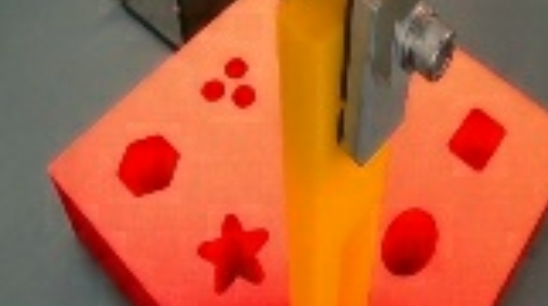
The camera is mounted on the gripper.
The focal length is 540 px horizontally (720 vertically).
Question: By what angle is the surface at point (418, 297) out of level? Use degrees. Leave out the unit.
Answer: 1

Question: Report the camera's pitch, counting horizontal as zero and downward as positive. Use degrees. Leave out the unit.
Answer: 48

